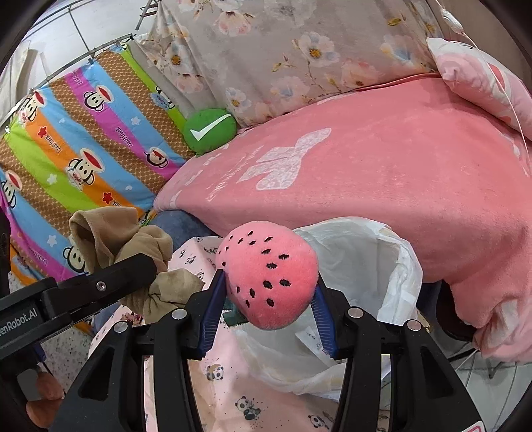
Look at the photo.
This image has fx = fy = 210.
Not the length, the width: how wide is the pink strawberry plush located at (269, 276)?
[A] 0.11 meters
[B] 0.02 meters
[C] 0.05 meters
C
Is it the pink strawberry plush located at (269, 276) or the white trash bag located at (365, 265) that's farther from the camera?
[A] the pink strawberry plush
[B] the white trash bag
B
